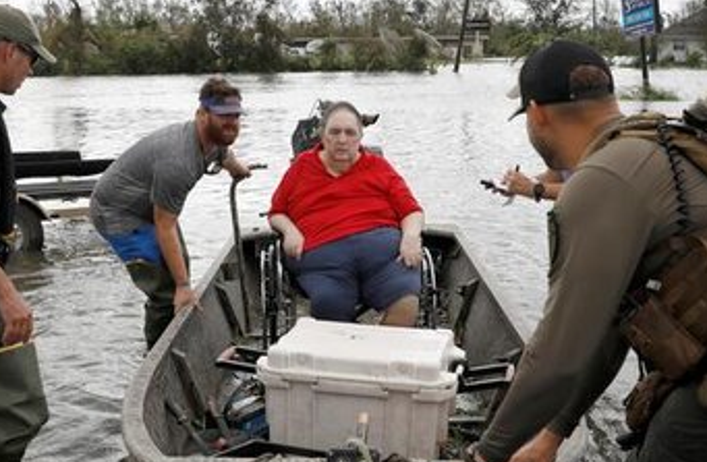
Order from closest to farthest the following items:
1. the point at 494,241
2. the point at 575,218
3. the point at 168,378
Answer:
the point at 575,218 < the point at 168,378 < the point at 494,241

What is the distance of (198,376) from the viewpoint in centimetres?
556

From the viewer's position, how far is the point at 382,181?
20.6 feet

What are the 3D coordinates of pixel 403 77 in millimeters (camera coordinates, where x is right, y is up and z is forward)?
(2906, 8919, 60062)

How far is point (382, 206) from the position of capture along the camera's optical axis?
20.3 feet

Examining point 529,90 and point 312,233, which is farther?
point 312,233

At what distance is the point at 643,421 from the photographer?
278cm

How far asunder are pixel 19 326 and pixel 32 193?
840cm

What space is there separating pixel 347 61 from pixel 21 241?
2333 inches

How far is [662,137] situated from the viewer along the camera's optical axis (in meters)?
2.43

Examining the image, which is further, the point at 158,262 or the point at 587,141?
the point at 158,262

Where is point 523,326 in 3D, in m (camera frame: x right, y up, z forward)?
(0.91, -0.51, 5.46)

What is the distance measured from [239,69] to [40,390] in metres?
63.6

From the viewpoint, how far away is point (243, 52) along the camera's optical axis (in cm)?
6681

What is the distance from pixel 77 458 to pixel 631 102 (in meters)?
26.8

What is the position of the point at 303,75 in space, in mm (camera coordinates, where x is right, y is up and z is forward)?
(-3051, 9593, 64033)

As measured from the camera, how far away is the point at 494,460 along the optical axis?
2.72m

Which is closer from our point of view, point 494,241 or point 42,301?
point 42,301

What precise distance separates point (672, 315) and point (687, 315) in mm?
34

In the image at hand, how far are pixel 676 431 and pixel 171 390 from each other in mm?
2878

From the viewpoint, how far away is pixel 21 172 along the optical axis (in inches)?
487

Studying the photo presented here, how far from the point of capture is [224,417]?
17.4 feet

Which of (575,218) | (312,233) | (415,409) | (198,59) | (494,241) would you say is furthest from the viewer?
(198,59)
